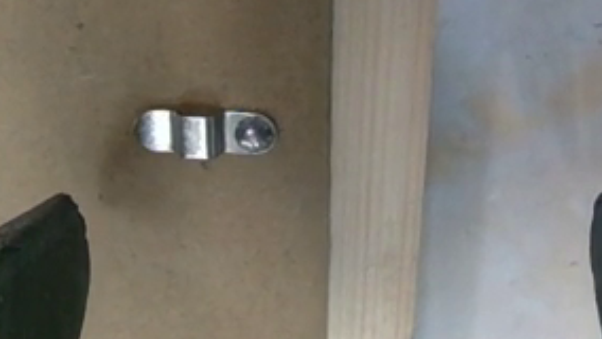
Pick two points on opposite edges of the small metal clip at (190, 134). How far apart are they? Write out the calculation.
Physical size ≈ 2.4 cm
Edges: (136, 134), (276, 134)
Apparent size = 276 - 136 = 140 px
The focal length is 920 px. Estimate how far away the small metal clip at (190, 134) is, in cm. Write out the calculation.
Distance = focal length · physical size / apparent size = 920 · 2.4 / 140 = 15.8 cm
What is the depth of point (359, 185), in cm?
14.7
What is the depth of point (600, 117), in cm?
15.8
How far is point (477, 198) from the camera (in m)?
0.166
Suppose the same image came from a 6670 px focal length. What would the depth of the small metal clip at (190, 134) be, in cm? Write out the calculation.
Distance = focal length · physical size / apparent size = 6670 · 2.4 / 140 = 114.3 cm
